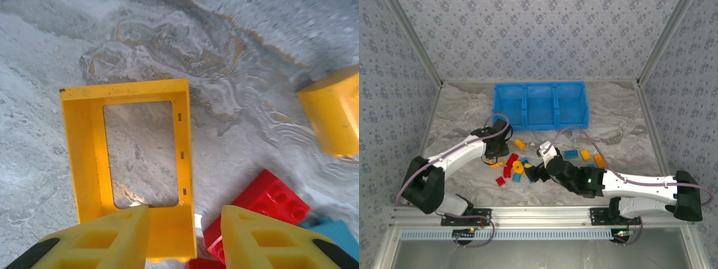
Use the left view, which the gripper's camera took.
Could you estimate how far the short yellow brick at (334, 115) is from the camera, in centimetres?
Somewhere near 12 cm.
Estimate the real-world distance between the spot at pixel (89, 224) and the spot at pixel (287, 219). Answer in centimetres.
Around 12 cm, point to point.
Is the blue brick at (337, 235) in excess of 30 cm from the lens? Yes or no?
No.
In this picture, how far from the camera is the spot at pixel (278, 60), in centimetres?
I'd say 14 cm.
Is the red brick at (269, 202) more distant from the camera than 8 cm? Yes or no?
Yes.
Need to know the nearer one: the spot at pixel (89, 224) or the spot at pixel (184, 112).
That would be the spot at pixel (89, 224).
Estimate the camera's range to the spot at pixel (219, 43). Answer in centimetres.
Around 14 cm.
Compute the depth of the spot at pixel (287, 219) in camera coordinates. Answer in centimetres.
14 cm, roughly.
